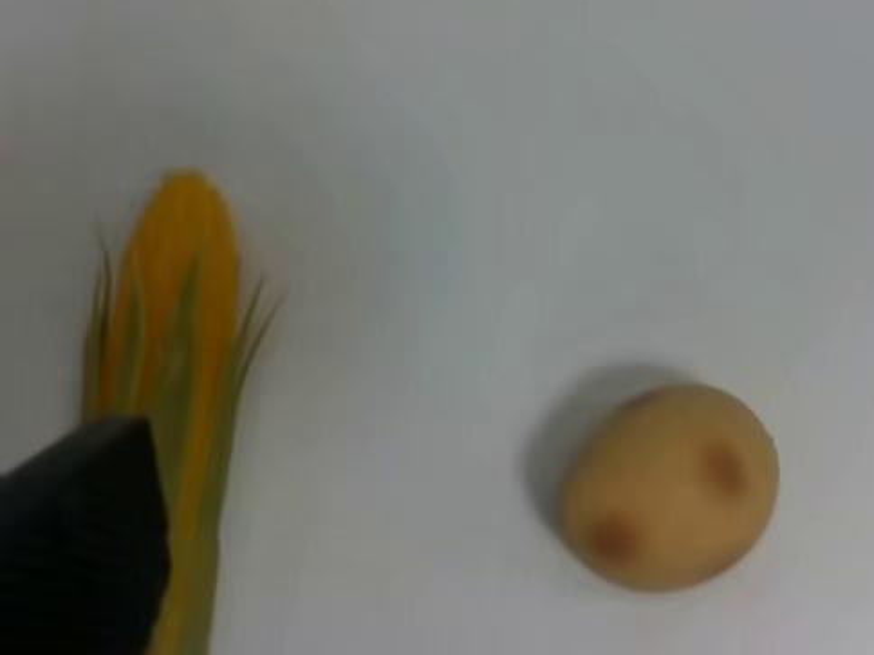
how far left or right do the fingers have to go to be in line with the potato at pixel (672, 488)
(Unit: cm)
right 2.7
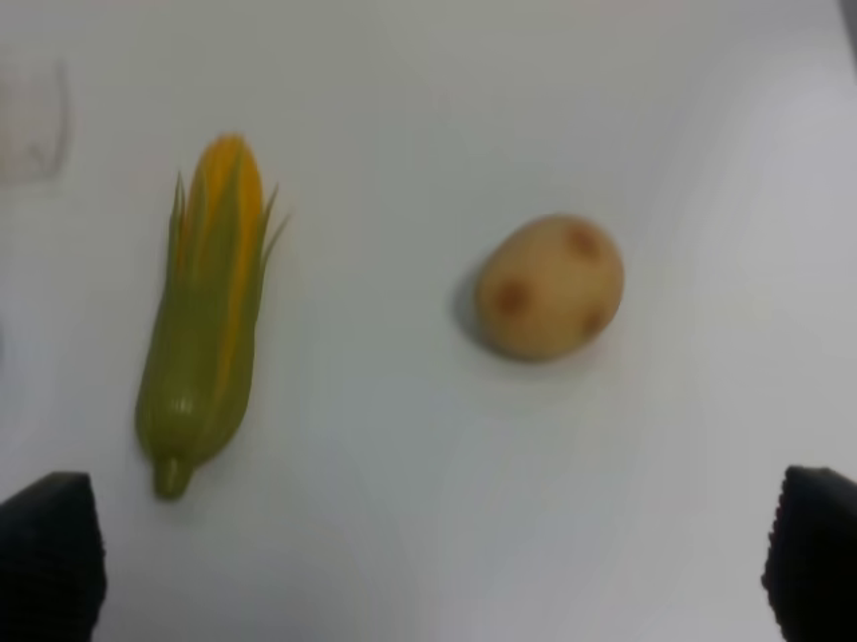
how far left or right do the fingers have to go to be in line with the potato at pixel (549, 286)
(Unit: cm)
right 5.3
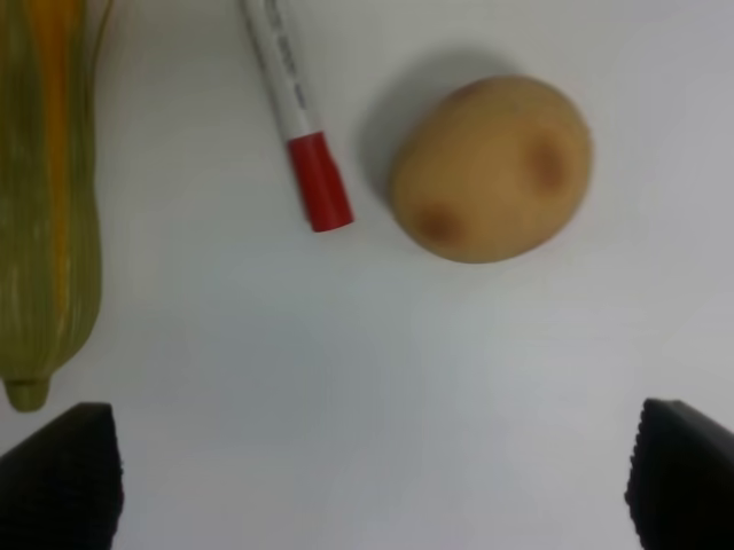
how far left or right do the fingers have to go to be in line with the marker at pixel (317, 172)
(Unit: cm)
left 2.3
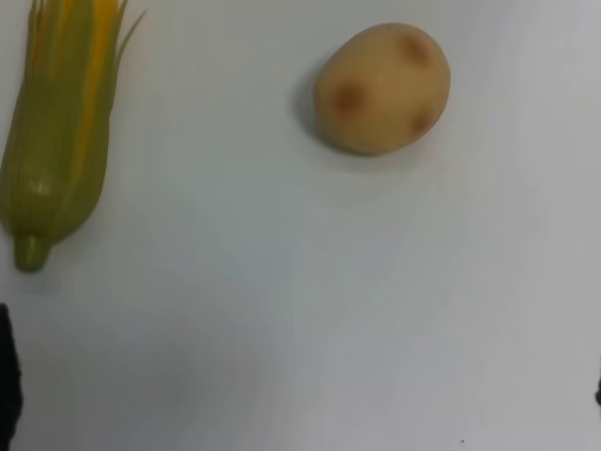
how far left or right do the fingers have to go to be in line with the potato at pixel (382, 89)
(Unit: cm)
right 3.6
